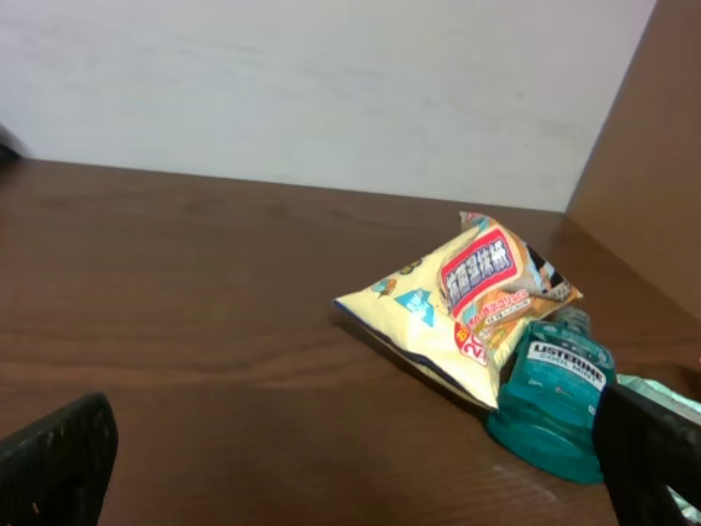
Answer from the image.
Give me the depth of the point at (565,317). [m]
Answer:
0.417 m
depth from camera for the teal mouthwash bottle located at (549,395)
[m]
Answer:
0.324 m
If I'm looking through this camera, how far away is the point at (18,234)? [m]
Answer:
0.406 m
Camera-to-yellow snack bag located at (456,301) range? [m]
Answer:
0.366 m
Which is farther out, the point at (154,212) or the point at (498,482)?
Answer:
the point at (154,212)
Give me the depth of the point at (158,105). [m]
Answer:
0.529 m
